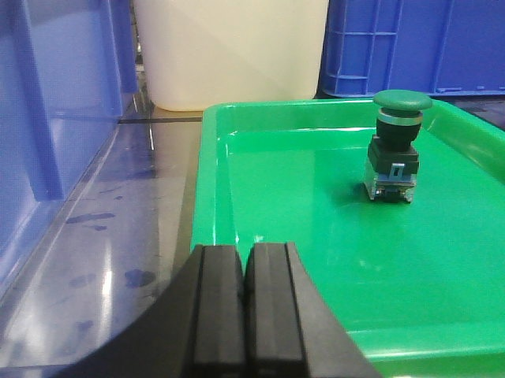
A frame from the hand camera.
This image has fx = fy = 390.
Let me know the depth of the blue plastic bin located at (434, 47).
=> around 506 millimeters
